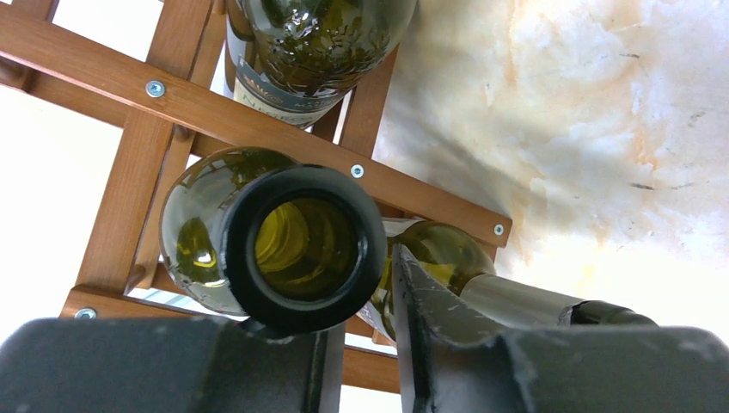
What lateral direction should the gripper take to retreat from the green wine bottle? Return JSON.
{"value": "right"}

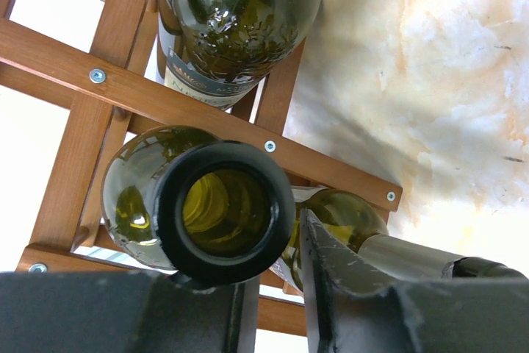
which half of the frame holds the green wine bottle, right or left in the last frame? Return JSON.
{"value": "left"}

